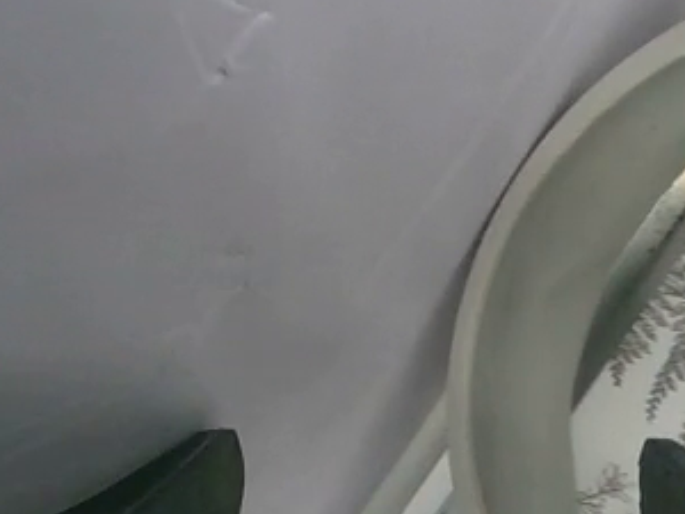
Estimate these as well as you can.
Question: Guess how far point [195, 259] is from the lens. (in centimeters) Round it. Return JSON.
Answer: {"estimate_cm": 12}

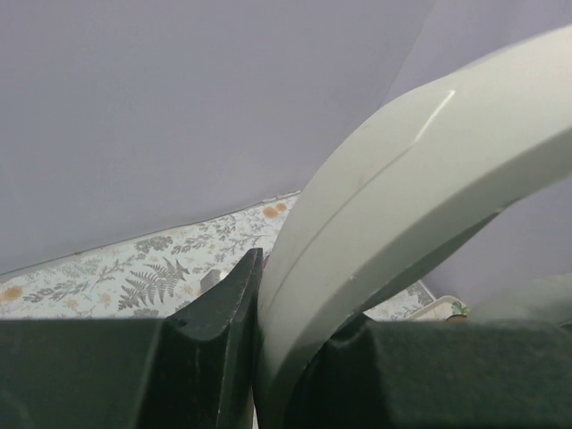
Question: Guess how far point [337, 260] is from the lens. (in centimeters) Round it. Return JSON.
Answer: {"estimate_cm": 6}

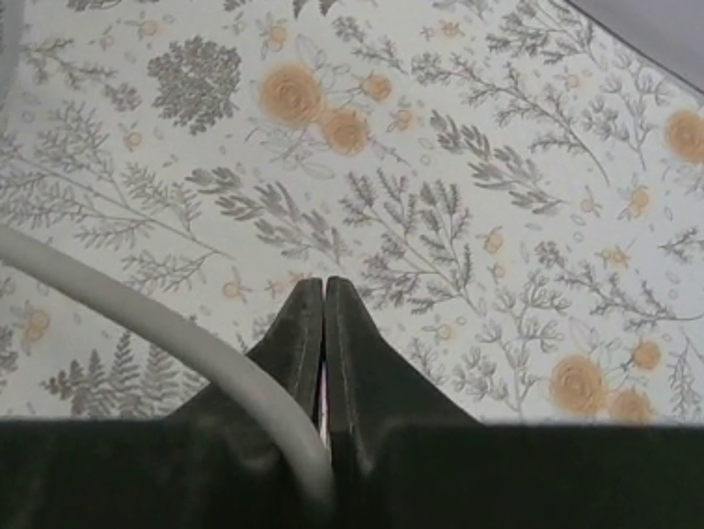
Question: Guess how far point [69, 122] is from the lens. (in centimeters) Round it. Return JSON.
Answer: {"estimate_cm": 42}

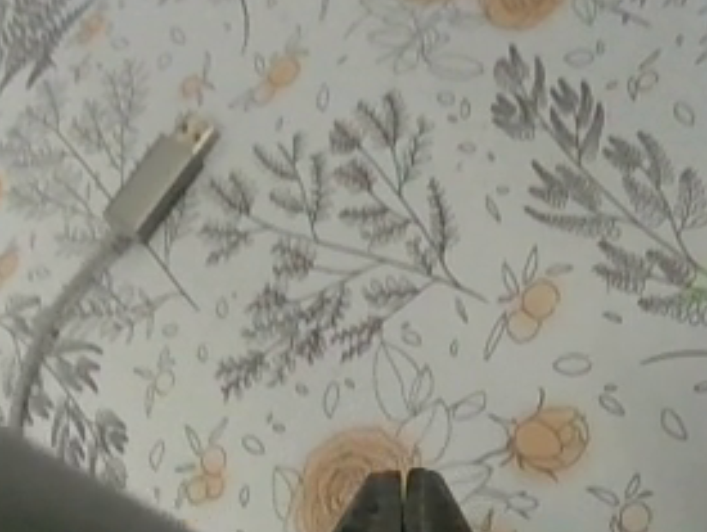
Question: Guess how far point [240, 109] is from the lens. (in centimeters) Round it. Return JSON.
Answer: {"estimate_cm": 36}

